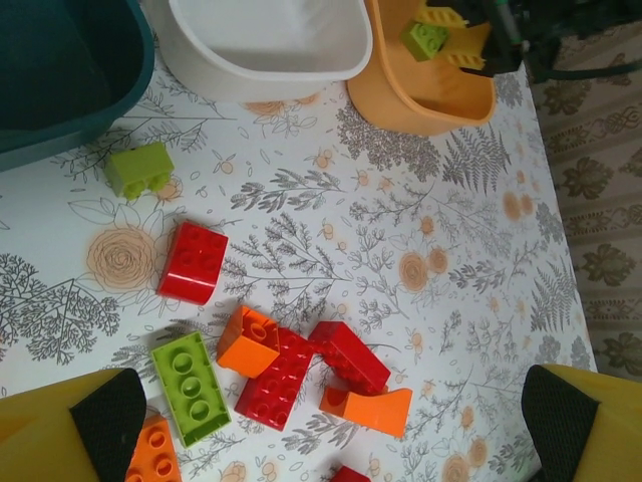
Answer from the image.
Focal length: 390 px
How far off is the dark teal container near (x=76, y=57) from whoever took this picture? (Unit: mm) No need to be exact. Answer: about 243 millimeters
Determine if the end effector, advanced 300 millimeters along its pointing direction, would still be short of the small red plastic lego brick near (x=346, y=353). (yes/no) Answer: no
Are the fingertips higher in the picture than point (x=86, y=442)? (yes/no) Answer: yes
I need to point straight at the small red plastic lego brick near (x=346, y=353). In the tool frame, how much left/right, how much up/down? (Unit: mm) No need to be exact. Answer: 14 millimeters to the right; 130 millimeters down
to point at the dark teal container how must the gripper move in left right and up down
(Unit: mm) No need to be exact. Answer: 158 millimeters to the left; 70 millimeters up
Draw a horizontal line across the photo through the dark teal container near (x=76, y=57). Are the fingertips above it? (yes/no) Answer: no
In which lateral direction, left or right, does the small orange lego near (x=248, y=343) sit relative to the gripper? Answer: left
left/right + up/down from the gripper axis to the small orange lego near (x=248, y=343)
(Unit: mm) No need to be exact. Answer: 51 millimeters to the left; 96 millimeters down
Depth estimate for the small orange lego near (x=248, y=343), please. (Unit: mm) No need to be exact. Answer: about 250 millimeters
